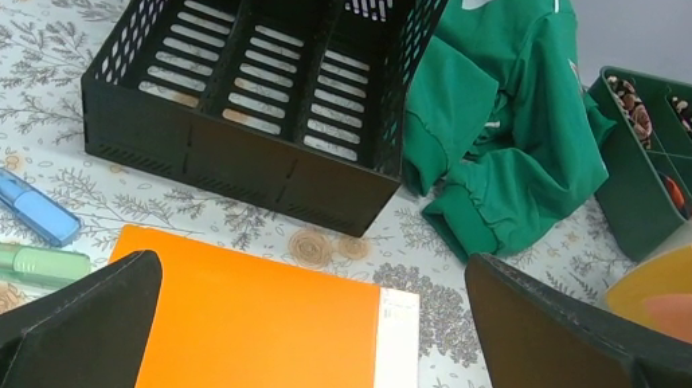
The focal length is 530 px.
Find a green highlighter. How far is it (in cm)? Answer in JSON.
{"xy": [20, 262], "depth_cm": 36.5}
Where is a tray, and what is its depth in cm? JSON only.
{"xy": [630, 184], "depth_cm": 56.7}
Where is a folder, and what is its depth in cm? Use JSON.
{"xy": [255, 385], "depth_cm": 37.3}
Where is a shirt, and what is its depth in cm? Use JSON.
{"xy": [501, 104], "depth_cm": 57.0}
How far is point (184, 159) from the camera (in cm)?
42.9
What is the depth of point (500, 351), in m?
0.125
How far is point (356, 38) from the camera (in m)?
0.610
